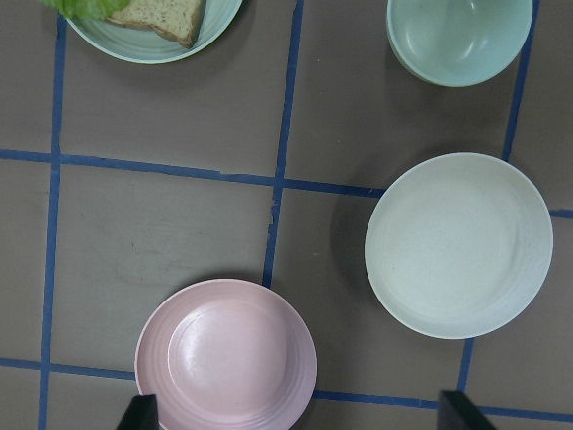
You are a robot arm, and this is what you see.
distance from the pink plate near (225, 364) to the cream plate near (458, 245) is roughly 0.296 metres
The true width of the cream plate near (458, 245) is 0.200 metres.
